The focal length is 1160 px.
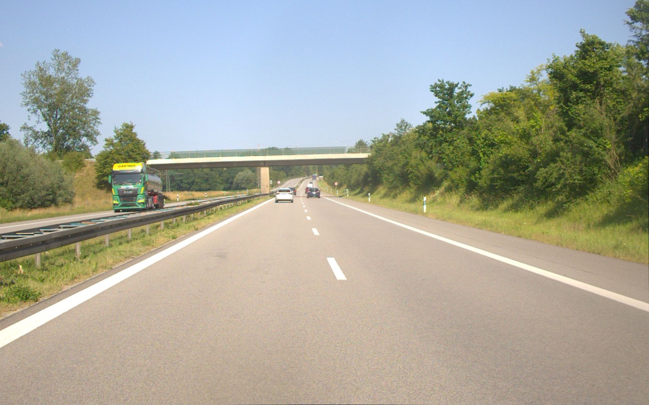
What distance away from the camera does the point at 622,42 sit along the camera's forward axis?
47.9 meters

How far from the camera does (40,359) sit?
10.1 m

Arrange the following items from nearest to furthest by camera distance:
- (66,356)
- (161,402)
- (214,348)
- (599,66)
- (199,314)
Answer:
(161,402), (66,356), (214,348), (199,314), (599,66)

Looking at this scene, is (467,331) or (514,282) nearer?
(467,331)

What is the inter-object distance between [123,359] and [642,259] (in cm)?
1682

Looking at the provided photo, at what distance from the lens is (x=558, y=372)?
9.56m

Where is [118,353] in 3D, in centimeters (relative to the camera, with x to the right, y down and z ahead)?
(-185, 139, 1049)

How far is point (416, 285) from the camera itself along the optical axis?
58.0 feet

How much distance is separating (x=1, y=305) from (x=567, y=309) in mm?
6958

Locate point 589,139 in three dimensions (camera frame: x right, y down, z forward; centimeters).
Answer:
(1021, -226, 4437)

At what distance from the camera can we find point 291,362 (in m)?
9.96

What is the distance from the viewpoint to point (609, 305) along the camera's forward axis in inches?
588

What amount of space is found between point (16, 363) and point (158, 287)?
7.45 metres

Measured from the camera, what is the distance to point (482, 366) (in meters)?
9.81

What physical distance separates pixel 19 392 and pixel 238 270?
1238 centimetres

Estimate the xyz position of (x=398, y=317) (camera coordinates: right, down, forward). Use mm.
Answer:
(890, 1374, 13478)

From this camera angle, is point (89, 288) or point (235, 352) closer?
point (235, 352)

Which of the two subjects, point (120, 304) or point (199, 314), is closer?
point (199, 314)

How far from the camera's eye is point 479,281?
1863cm

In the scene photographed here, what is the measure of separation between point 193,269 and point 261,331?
8.97 m

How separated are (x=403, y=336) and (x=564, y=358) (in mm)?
1922

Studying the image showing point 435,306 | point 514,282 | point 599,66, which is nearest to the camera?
point 435,306

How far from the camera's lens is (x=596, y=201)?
4461cm
